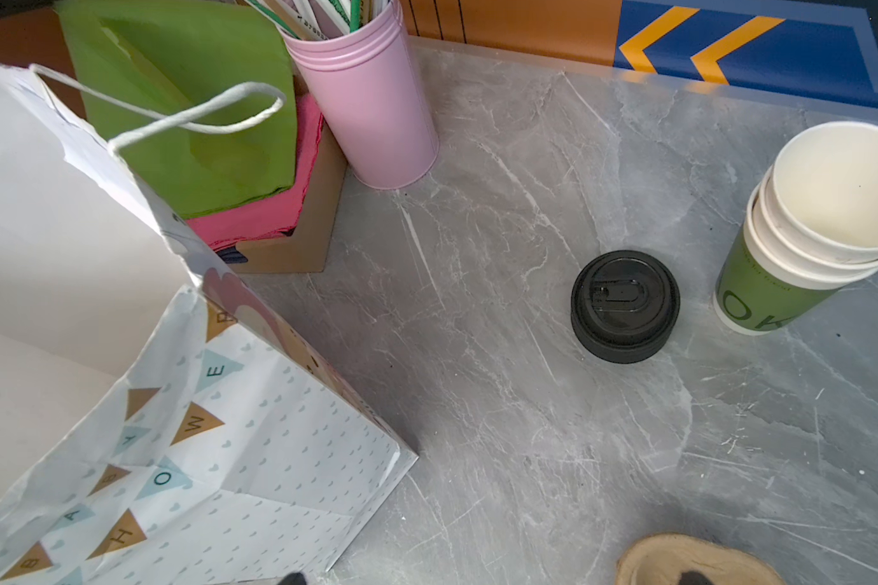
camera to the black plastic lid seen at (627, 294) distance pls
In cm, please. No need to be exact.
It's 35 cm away.
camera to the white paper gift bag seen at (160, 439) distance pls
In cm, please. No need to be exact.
It's 15 cm away.
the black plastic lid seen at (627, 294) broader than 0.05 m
yes
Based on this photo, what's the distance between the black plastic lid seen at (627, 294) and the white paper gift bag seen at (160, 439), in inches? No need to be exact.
Approximately 12 in.
